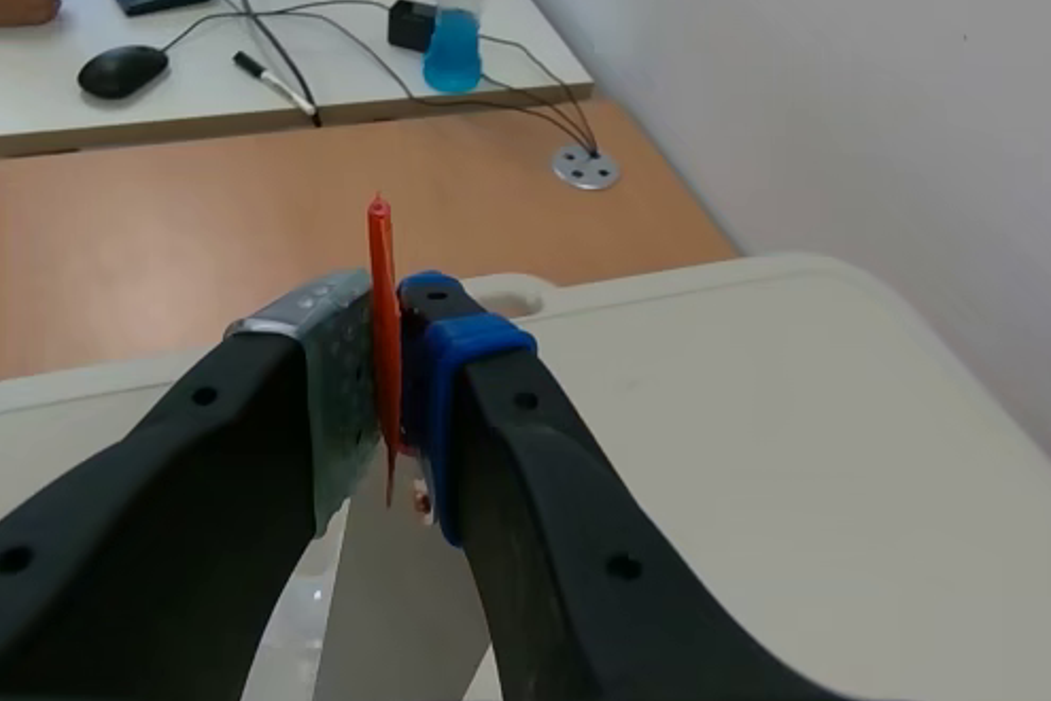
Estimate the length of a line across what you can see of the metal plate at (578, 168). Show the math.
True span: about 7.3 cm
Opposite edges: (553, 160), (618, 177)
Apparent span = sqrt((618 - 553)^2 + (177 - 160)^2) = 67 px
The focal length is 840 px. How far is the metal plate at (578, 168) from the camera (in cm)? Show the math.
Depth = focal length * true span / apparent span = 840 * 7.3 / 67 = 91.5 cm
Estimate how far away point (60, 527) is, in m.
0.067
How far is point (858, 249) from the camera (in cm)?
68.6
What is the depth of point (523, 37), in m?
1.050
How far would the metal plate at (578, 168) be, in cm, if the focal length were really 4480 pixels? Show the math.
Depth = focal length * true span / apparent span = 4480 * 7.3 / 67 = 488.1 cm
